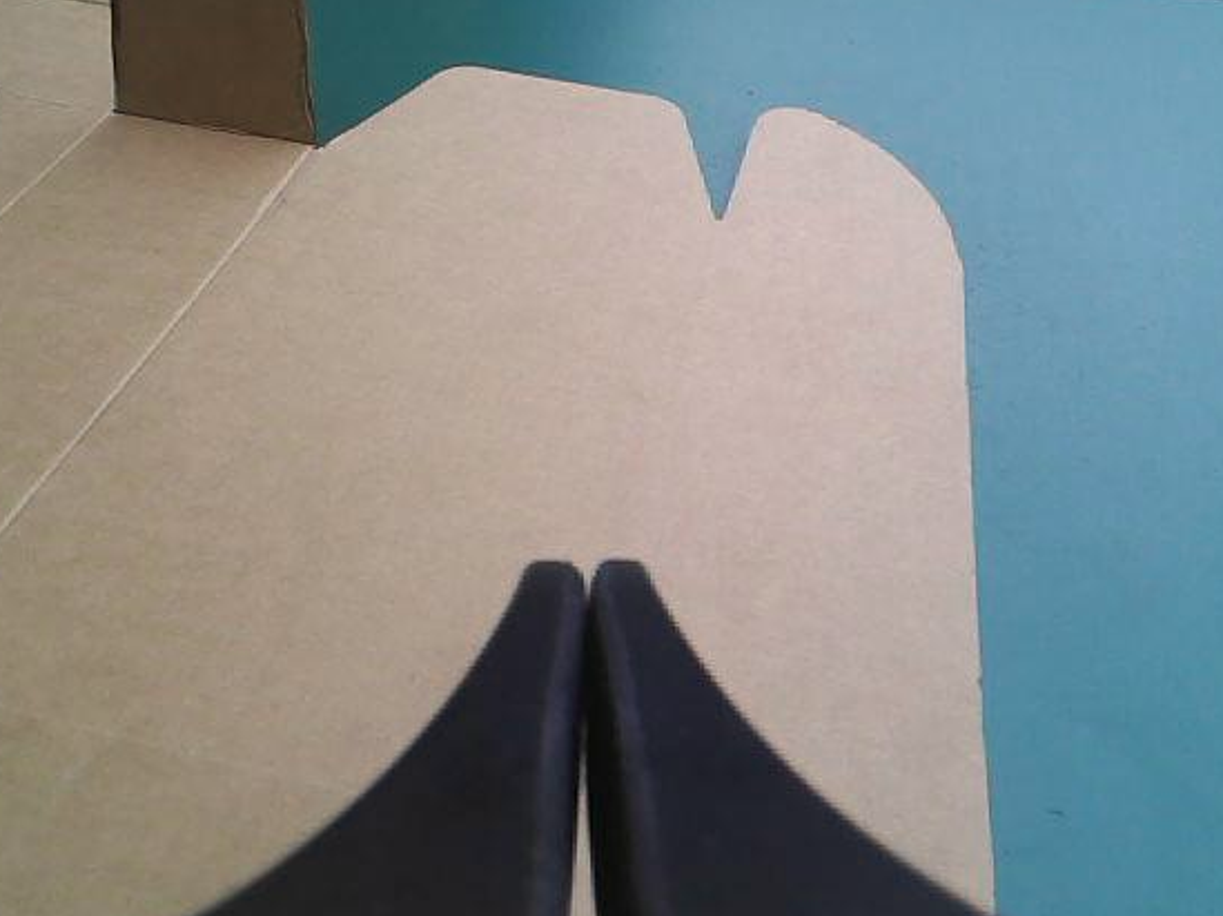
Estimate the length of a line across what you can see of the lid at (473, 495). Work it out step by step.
Physical size ≈ 29.6 cm
Endpoints: (26, 511), (970, 479)
Apparent size = √((970 − 26)² + (511 − 479)²) = 945 px
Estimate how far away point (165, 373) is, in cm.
37.9
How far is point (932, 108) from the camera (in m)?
0.55
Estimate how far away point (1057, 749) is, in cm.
29.4
